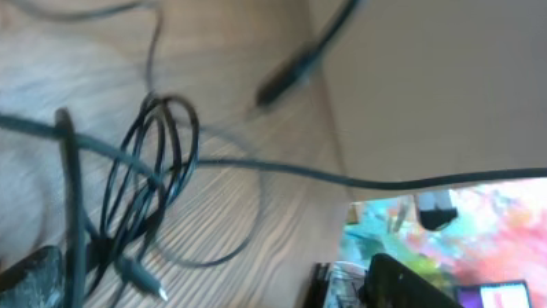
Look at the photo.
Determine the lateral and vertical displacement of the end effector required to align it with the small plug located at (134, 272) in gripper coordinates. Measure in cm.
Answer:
You'd move 5.5 cm left and 13.9 cm down.
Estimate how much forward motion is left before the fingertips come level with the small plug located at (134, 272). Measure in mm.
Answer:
Approx. 135 mm.
